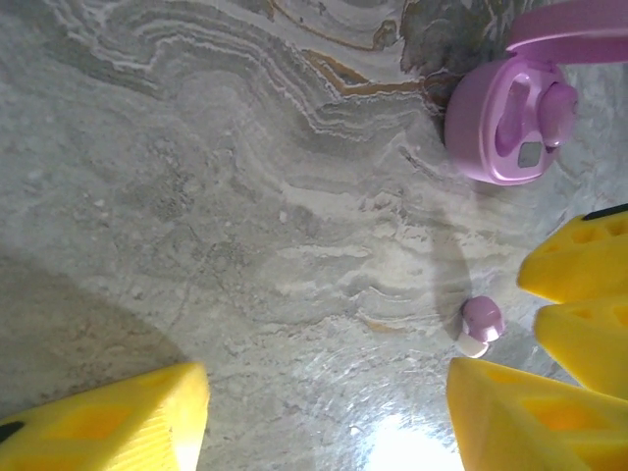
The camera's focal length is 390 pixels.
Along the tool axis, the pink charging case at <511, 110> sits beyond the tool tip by fifty-seven millimetres.
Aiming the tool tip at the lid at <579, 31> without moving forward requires sixty-one millimetres to the right and seventy-six millimetres up.
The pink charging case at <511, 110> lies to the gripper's right.
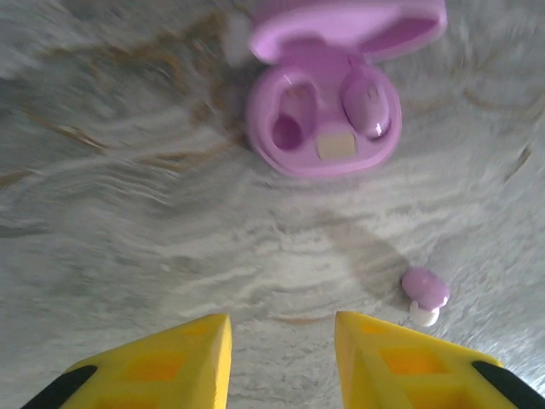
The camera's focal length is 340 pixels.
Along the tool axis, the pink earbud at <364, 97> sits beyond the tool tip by fifty-six millimetres.
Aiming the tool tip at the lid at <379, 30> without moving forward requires thirty-three millimetres to the right and seventy-seven millimetres up.
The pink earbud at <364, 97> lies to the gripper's right.
